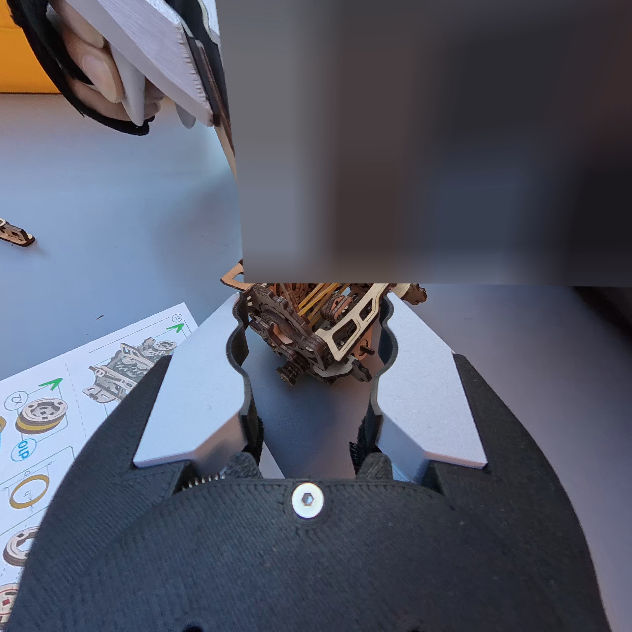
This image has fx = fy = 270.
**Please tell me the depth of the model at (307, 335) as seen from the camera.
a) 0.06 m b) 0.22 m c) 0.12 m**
c

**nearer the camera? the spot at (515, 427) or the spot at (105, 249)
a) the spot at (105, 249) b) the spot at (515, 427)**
b

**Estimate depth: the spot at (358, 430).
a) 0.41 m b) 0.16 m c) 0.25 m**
b

